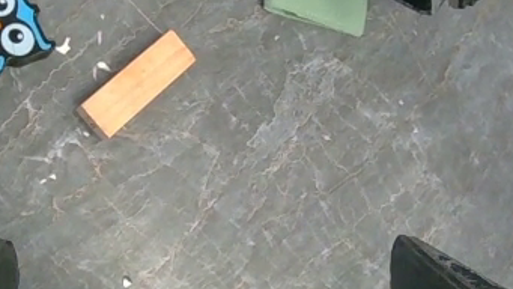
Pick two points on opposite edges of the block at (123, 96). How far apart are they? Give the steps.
Actual span ~ 7.7 cm
Edges: (90, 126), (184, 44)
Apparent span = sqrt((184 - 90)**2 + (126 - 44)**2) = 125 px
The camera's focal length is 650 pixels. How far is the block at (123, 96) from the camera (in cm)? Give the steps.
Depth = focal length * actual span / apparent span = 650 * 7.7 / 125 = 40.0 cm
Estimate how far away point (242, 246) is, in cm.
41.1
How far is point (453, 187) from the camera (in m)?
0.488
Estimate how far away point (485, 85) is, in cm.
51.3
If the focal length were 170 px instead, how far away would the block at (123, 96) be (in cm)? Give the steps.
Depth = focal length * actual span / apparent span = 170 * 7.7 / 125 = 10.5 cm
